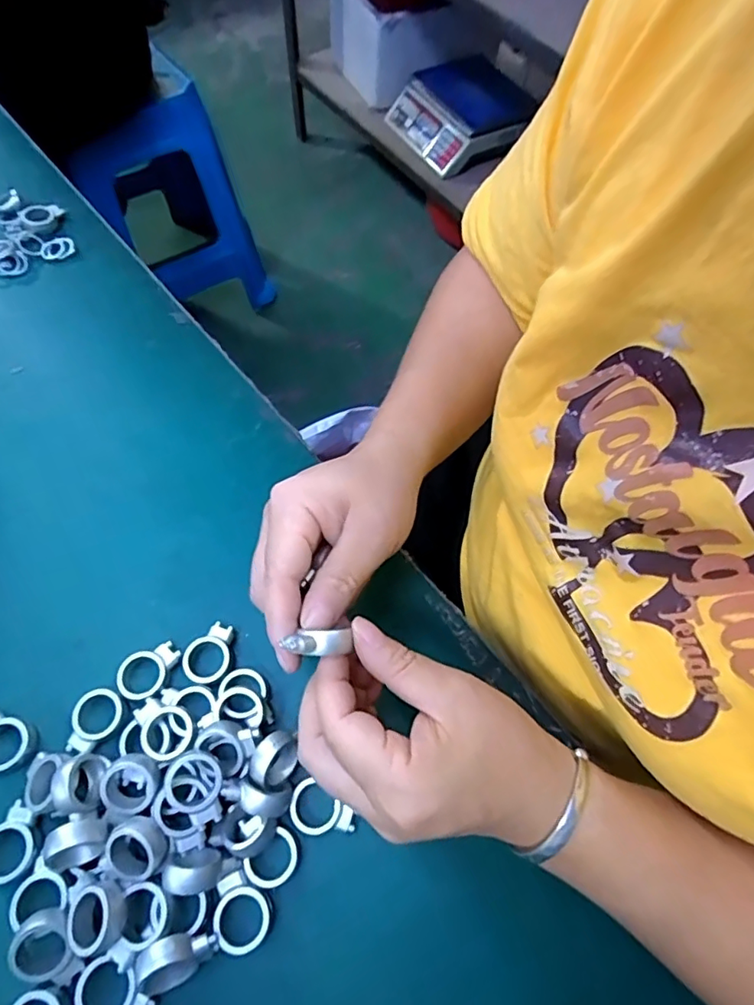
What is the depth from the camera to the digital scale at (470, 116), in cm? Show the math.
Edges: (417, 155), (501, 71)
True span parallel to the image plane ≈ 28.6 cm
Span in the image = √((501 − 417)² + (155 − 71)²) = 119 px
Focal length ≈ 550 px
Distance from the camera = focal length × true span / span in the image = 550 × 28.6 / 119 = 132.2 cm
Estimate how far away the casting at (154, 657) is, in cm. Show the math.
Edges: (119, 693), (178, 649)
True span parallel to the image plane ≈ 4.0 cm
Span in the image = √((178 − 119)² + (693 − 649)²) = 74 px
Distance from the camera = focal length × true span / span in the image = 550 × 4.0 / 74 = 29.7 cm
